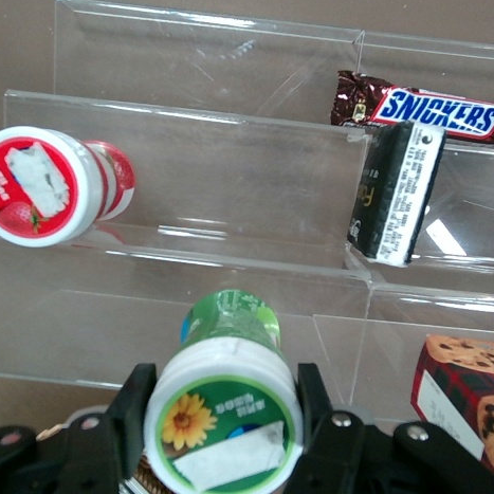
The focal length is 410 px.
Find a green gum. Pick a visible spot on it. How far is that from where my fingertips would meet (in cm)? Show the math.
Where the fingertips would meet: pixel (227, 380), depth ≈ 15.5 cm
Green gum: pixel (224, 410), depth ≈ 13.1 cm
Forward = object depth - fingertip depth = 13.1 - 15.5 = -2.4 cm
Right of the fingertips ≈ 0.1 cm
Down from the fingertips ≈ 0.1 cm
Total distance = √(forward² + right² + down²) = √((-2.4)² + 0.1² + 0.1²) = 2.4 cm
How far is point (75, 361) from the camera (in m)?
0.224
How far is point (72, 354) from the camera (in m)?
0.225
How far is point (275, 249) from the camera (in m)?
0.275
